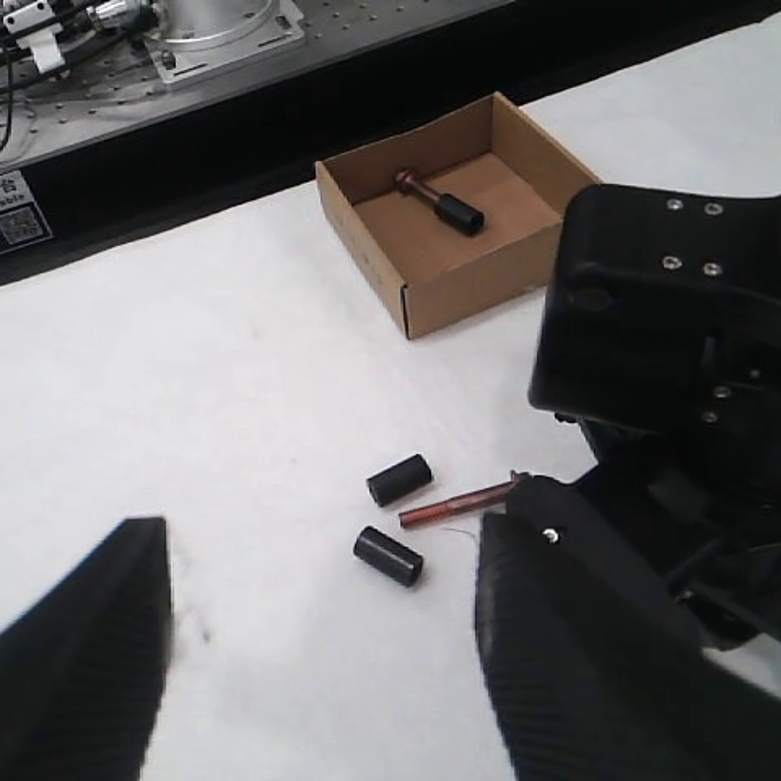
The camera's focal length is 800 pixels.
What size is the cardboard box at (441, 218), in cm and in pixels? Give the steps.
Actual size ~ 15.9 cm
Edge pixels: (353, 256), (578, 161)
Size in the image = sqrt((578 - 353)**2 + (256 - 161)**2) = 244 px
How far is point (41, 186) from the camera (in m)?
0.646
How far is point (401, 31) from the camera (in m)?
0.653
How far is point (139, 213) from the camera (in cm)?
68.1
